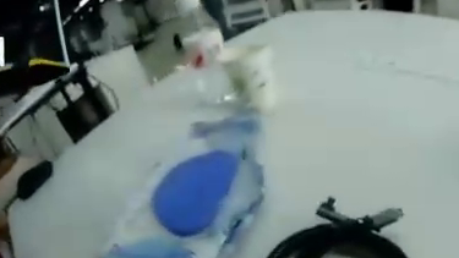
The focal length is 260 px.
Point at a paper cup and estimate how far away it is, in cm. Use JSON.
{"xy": [249, 70], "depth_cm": 31.0}
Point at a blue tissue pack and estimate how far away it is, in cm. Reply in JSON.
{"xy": [181, 228], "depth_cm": 20.5}
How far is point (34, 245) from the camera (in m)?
0.269
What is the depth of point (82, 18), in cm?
375.3
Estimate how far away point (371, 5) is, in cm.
190.1
